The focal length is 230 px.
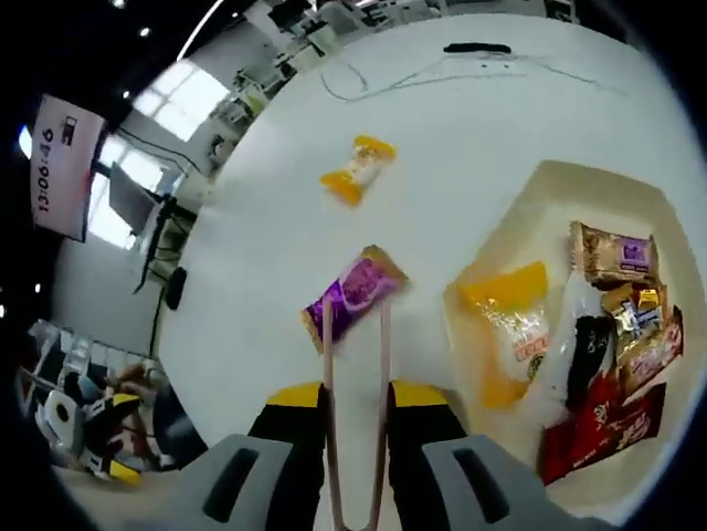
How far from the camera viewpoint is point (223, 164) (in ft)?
11.293

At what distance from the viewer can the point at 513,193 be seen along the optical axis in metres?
0.136

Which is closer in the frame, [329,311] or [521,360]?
[521,360]

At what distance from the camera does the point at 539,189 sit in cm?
10.4

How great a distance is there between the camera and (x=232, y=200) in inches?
15.53

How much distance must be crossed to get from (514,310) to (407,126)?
216 mm

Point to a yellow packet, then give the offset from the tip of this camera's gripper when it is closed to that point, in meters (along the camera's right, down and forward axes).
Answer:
(357, 168), offset (-0.011, -0.153, 0.074)

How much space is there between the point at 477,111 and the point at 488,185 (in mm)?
106

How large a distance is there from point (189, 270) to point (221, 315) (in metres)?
0.243

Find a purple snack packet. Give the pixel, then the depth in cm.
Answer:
[356, 294], 16.2 cm

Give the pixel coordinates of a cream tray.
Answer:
[602,187]

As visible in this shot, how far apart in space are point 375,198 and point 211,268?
307 millimetres

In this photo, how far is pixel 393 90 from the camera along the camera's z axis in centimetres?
25.8

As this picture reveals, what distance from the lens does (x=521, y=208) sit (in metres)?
0.107

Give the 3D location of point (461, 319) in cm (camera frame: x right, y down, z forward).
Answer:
(5.2, 2.2, 10.6)

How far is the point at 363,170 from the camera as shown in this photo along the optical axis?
0.657 ft

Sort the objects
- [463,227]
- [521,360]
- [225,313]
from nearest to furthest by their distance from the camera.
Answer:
1. [521,360]
2. [463,227]
3. [225,313]

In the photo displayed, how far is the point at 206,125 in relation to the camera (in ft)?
10.184

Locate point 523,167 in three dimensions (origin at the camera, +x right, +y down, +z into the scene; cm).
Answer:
(13.0, -8.3, 13.5)

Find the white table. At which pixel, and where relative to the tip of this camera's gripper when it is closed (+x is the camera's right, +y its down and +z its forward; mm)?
(265,221), offset (-132, -124, 160)

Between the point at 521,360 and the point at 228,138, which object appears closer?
the point at 521,360
